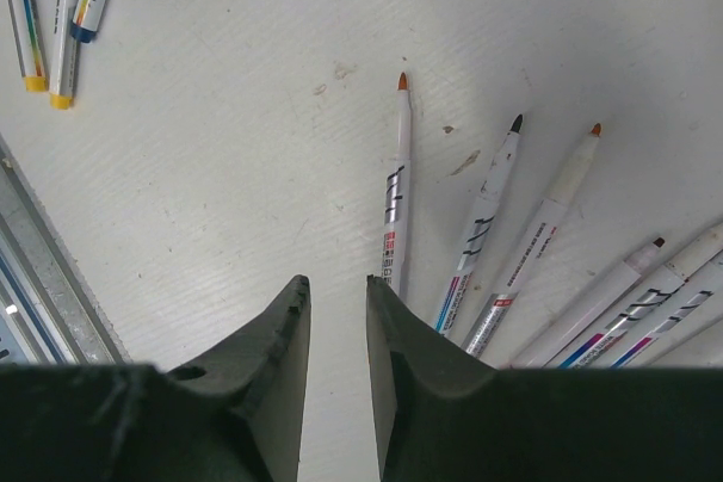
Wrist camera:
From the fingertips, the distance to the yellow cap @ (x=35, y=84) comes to 21.5 cm.
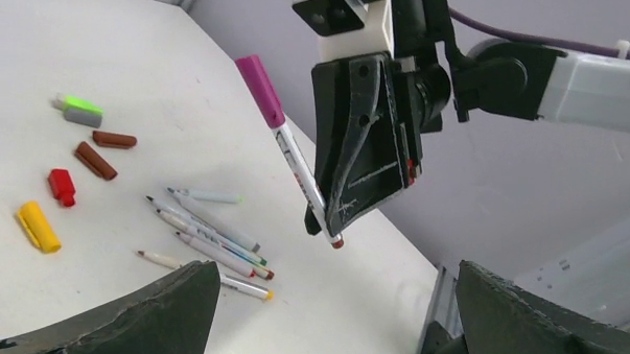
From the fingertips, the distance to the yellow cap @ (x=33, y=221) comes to 26.2 cm.
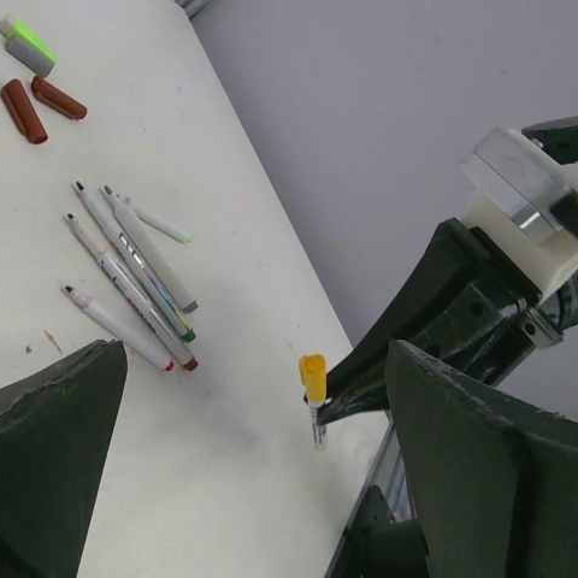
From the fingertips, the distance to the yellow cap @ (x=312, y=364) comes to 9.1 cm.
